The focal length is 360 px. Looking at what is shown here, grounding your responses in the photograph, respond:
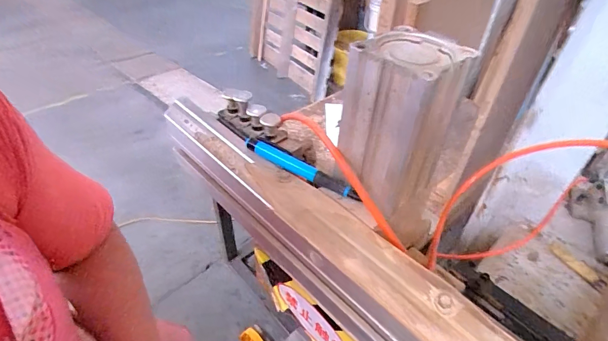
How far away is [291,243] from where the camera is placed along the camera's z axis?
303mm

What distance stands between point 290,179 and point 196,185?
184.9cm

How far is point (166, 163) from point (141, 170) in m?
0.206

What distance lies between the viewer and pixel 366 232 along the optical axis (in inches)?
10.71

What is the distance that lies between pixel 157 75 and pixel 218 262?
128.1 centimetres

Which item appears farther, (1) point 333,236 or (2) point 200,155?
(2) point 200,155

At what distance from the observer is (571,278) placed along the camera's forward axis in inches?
26.15

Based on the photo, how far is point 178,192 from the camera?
6.898ft

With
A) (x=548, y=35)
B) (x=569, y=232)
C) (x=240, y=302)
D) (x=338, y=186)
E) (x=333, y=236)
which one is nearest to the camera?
(x=333, y=236)

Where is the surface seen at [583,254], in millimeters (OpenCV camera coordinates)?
(553, 167, 708)

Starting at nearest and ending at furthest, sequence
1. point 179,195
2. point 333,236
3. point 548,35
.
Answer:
point 333,236
point 548,35
point 179,195

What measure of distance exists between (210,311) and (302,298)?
1.242 m

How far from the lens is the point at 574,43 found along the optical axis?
24.23 inches

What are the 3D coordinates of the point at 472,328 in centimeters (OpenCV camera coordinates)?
(10.4, 9.8, 22.1)

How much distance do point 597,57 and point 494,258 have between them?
15.47 inches

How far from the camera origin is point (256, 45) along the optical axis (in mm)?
2291

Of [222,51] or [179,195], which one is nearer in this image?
[179,195]

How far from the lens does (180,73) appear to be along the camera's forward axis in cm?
213.2

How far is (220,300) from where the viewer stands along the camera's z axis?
1.453 metres

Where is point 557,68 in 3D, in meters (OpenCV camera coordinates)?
(0.458, -0.184, 0.645)

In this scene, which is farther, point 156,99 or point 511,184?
point 156,99

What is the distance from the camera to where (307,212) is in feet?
0.938

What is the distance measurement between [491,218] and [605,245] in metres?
0.207
